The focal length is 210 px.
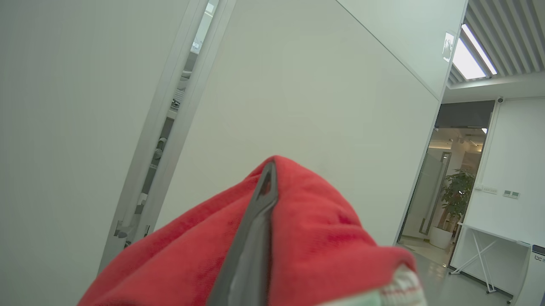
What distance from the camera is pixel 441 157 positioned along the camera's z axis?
3.949 metres

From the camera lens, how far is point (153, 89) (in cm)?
43.9

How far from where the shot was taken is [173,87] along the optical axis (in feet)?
1.498

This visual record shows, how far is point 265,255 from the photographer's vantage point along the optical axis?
0.206 feet

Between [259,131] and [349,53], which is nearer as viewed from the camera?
[259,131]

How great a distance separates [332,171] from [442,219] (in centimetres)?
476.2

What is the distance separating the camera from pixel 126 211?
448mm

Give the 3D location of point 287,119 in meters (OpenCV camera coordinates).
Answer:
(0.043, -0.097, 0.591)

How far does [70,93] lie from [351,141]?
2.427 ft

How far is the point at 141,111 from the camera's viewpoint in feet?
1.425

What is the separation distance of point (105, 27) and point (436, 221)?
17.797 ft

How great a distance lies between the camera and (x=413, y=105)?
2.793 feet

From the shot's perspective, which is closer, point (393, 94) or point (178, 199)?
point (178, 199)

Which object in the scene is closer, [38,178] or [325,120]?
[38,178]

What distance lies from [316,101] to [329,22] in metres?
0.235

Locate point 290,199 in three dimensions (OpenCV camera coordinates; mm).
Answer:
(7, 17, 78)

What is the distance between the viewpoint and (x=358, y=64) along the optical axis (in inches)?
26.74
